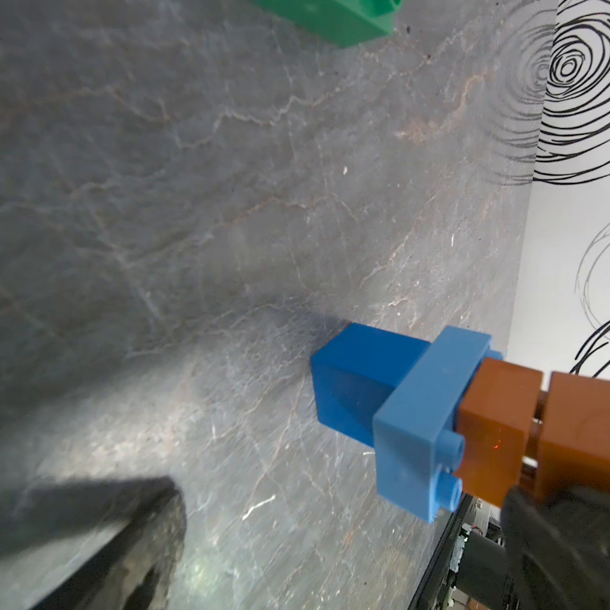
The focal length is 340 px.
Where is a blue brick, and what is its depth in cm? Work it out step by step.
Location: (359, 367)
Endpoints: (328, 426), (382, 330)
Size in pixels = √((382 − 328)² + (426 − 330)²) = 110 px
True size ≈ 4.4 cm
Depth = focal length × true size / size in pixels = 340 × 4.4 / 110 = 13.6 cm
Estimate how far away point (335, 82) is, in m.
0.122
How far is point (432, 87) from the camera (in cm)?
18.6
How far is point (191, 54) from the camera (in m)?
0.080
